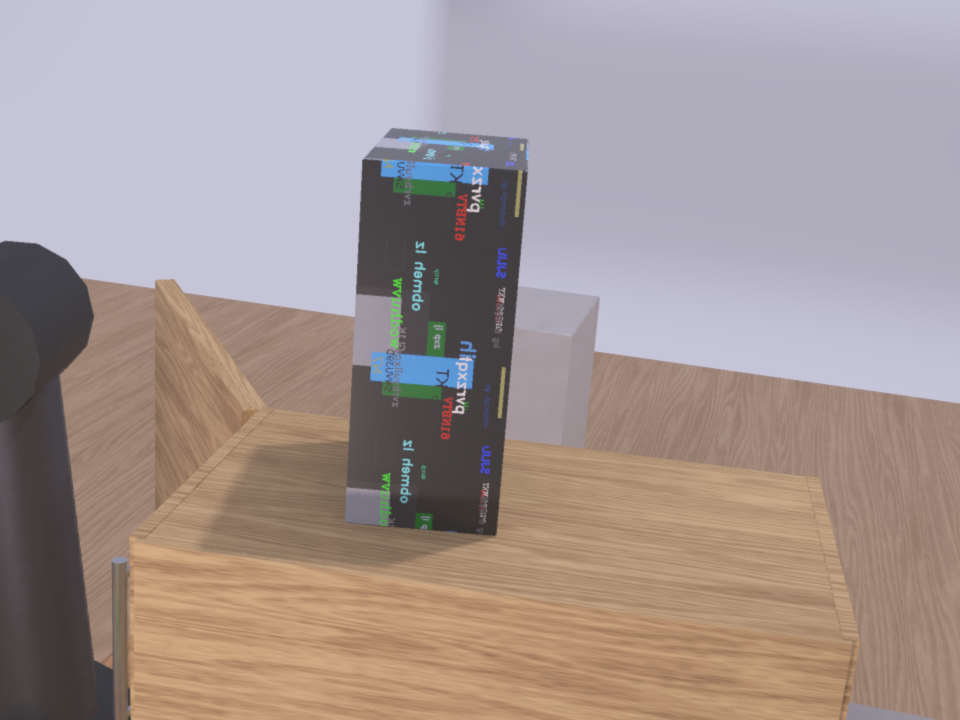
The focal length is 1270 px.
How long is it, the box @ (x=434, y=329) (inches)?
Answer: 6.9 inches.
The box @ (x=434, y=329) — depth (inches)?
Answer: 20.1 inches.
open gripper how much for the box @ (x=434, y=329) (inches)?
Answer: 2.5 inches.
